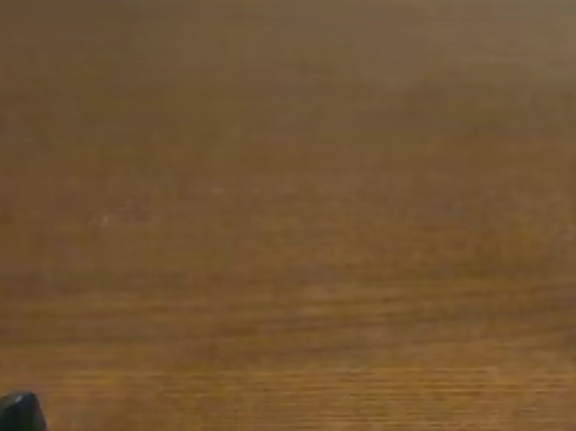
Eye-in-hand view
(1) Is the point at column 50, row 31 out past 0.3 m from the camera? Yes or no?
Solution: yes
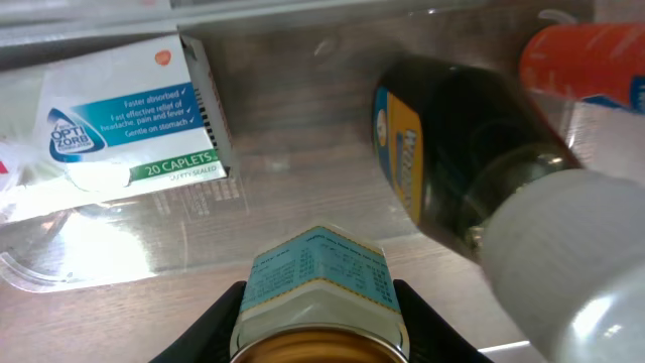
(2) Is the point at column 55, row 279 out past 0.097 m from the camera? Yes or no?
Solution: yes
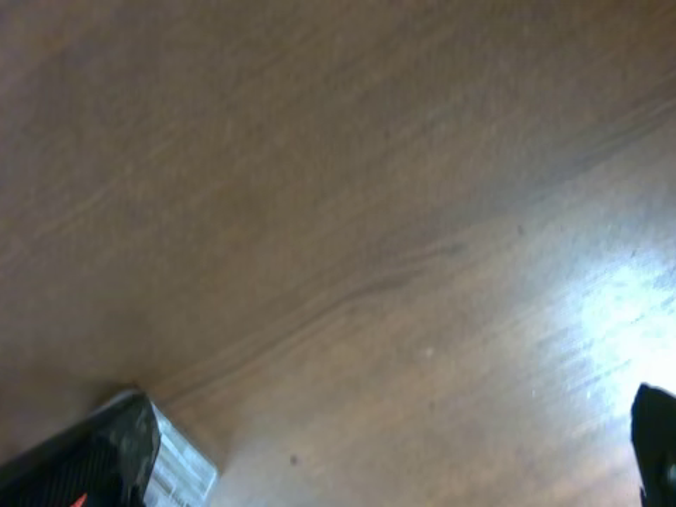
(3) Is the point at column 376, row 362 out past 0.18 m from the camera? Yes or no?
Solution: yes
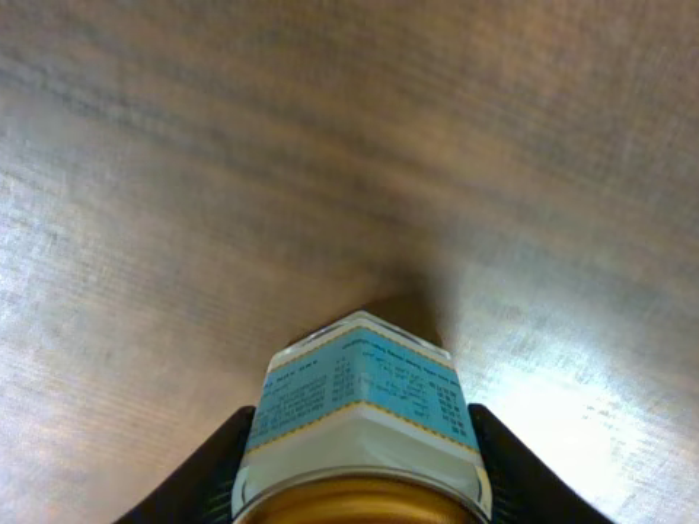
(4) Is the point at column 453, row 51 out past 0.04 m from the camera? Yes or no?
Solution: yes
